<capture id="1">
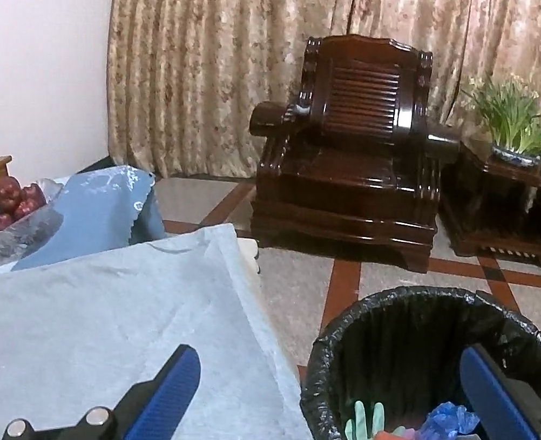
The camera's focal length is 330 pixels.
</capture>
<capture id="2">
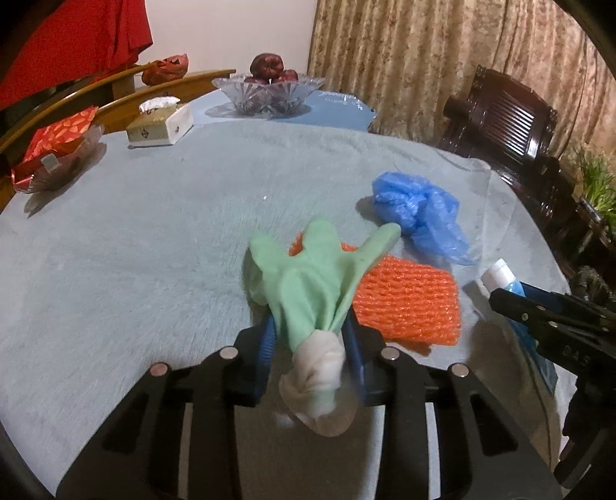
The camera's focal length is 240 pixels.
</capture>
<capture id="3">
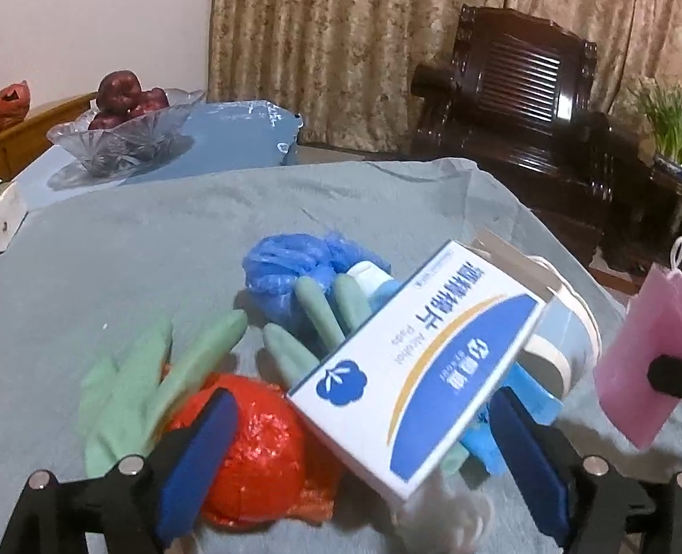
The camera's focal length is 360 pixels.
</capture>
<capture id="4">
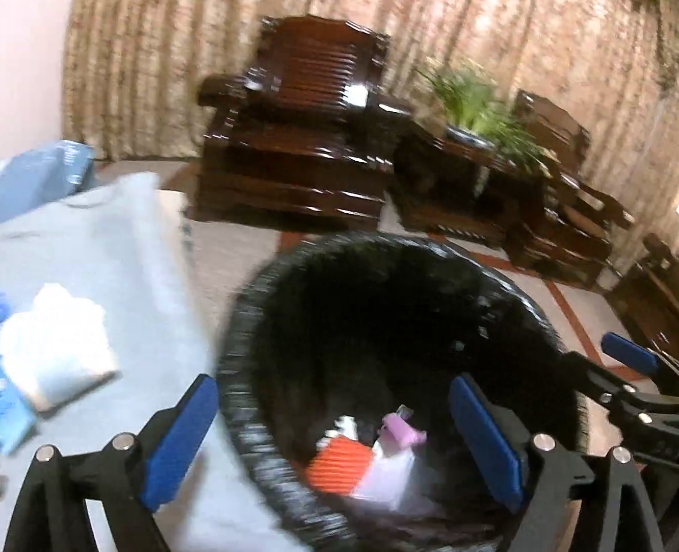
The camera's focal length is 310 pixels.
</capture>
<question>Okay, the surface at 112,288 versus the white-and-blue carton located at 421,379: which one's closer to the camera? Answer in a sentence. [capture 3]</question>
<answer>Looking at the surface at 112,288 and the white-and-blue carton located at 421,379, what sits nearer the lens is the white-and-blue carton located at 421,379.</answer>
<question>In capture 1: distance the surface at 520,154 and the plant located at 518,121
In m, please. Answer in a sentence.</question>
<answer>Taking depth into account, the surface at 520,154 and the plant located at 518,121 are 0.16m apart.</answer>
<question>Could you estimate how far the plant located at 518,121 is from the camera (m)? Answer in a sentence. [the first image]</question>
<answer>Judging by eye, the plant located at 518,121 is 1.21m from the camera.</answer>
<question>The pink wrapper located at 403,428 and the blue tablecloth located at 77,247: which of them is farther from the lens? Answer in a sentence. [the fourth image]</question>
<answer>Of the pink wrapper located at 403,428 and the blue tablecloth located at 77,247, the one farther from the camera is the pink wrapper.</answer>
